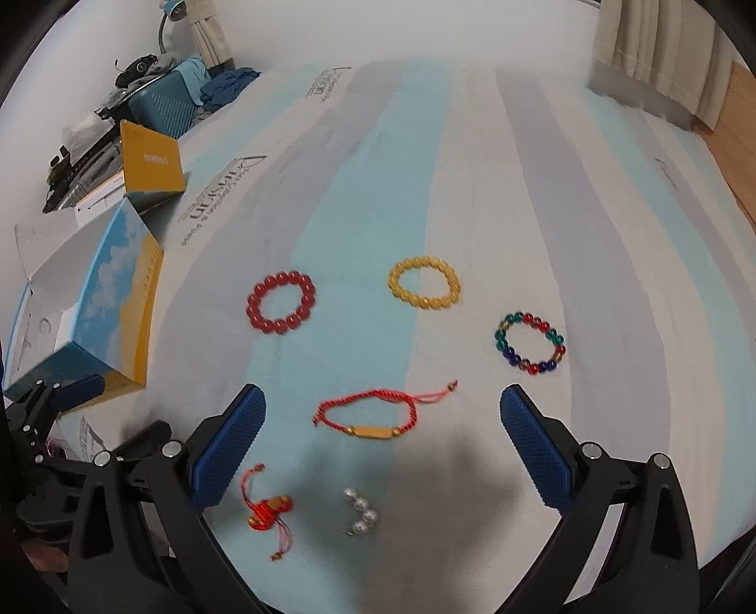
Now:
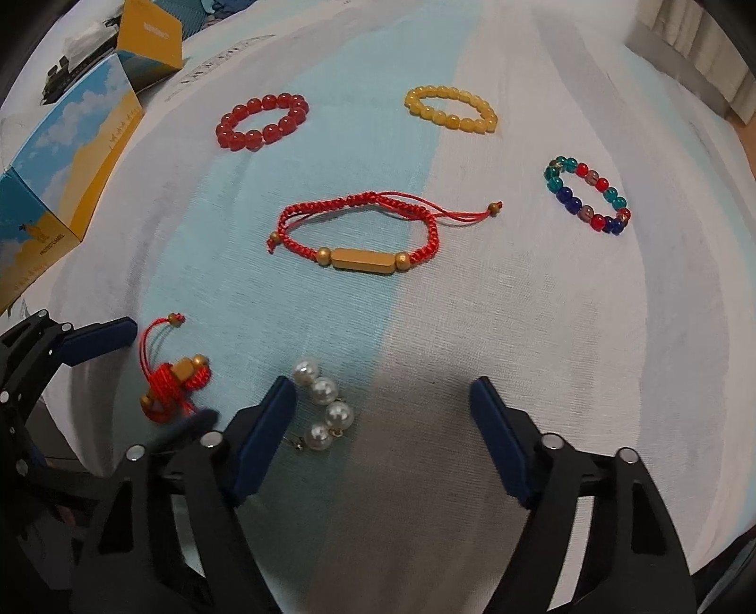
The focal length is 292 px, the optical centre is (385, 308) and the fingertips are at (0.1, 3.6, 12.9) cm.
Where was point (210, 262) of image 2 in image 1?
[274, 431]
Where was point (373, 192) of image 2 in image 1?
[374, 389]
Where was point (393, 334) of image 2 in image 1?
[395, 472]
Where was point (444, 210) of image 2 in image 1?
[419, 395]
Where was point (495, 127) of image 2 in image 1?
[458, 296]
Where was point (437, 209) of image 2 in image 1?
[415, 395]
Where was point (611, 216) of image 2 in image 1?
[546, 359]
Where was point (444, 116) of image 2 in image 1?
[418, 299]
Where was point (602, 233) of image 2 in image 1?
[538, 374]
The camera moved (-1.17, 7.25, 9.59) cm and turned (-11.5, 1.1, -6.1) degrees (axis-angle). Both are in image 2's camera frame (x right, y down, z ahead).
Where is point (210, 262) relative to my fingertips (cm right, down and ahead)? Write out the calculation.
Match in image 1: (274, 431)
Lens distortion: too large to triangulate
Estimated depth ≈ 13.5 cm
Right of the camera ≈ -9.4 cm
Down from the camera ≈ -2.5 cm
Offset = (right, down, depth) − fingertips = (-9.4, -2.5, 13.5) − (0.1, 3.6, 12.9) = (-9.5, -6.1, 0.6) cm
Between the fingers? no
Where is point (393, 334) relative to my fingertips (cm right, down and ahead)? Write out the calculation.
Match in image 1: (395, 472)
Lens distortion: too large to triangulate
Estimated depth ≈ 12.2 cm
Right of the camera = (x − centre x) × depth / focal length = (393 − 385) × 12.2 / 292 = 0.3 cm
Down from the camera = (y − centre y) × depth / focal length = (334 − 308) × 12.2 / 292 = 1.1 cm
Offset = (right, down, depth) − fingertips = (0.3, 1.1, 12.2) − (0.1, 3.6, 12.9) = (0.2, -2.5, -0.7) cm
Between the fingers? no
